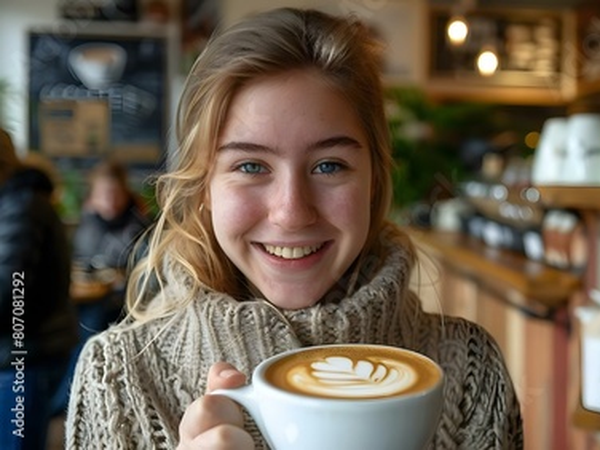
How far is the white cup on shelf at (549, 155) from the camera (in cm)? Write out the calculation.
Opposite edges: (554, 118), (546, 184)
Physical size ≈ 16.5 cm
Size in the image = √((554 - 546)² + (184 - 118)²) = 66 px
Focal length ≈ 730 px
Distance = focal length · physical size / size in the image = 730 · 16.5 / 66 = 182.5 cm
